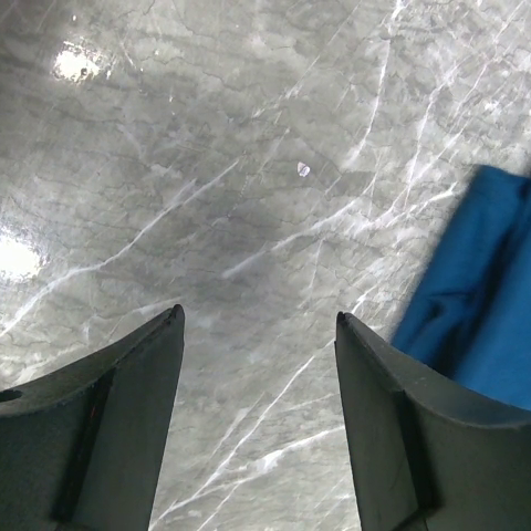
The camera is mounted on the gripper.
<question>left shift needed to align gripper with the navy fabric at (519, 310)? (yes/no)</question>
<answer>no</answer>
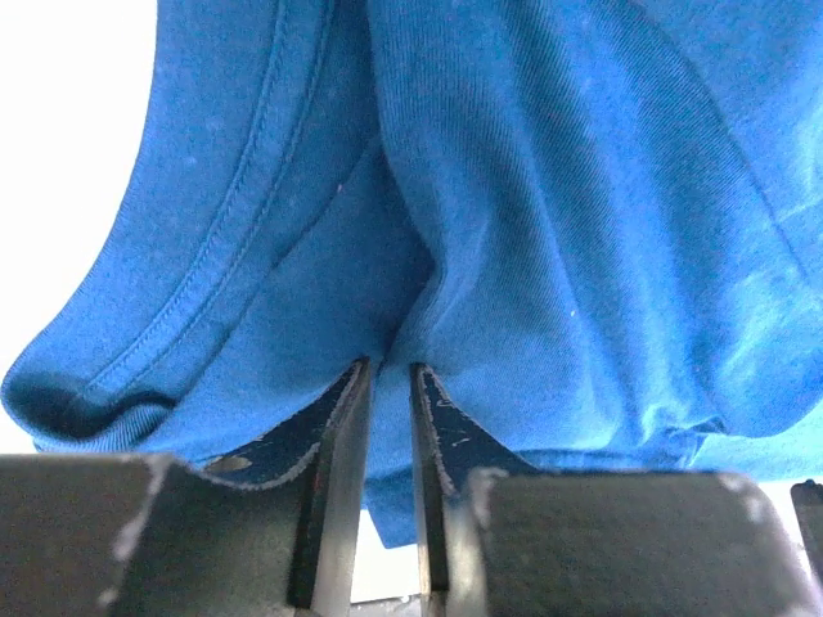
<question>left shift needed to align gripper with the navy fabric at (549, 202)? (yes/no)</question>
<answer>no</answer>
